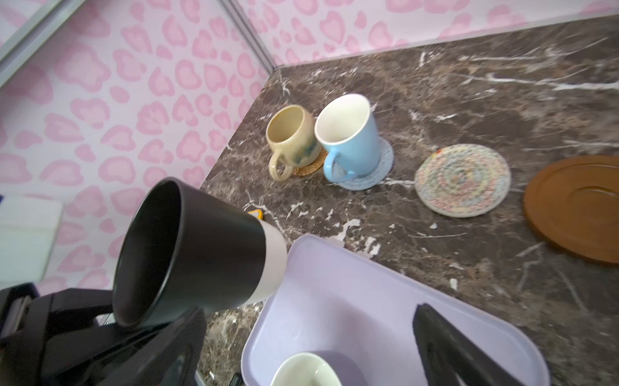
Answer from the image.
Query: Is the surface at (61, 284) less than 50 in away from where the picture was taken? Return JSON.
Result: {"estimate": true}
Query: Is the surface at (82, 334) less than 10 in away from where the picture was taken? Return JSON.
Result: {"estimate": true}
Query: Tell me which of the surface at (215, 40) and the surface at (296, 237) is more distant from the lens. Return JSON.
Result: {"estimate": "surface at (215, 40)"}
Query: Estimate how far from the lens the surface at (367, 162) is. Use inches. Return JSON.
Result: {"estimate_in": 13.2}
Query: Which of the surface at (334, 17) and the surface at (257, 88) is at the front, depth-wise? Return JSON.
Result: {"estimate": "surface at (334, 17)"}
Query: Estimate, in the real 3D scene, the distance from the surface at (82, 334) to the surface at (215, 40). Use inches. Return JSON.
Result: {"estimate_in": 28.9}
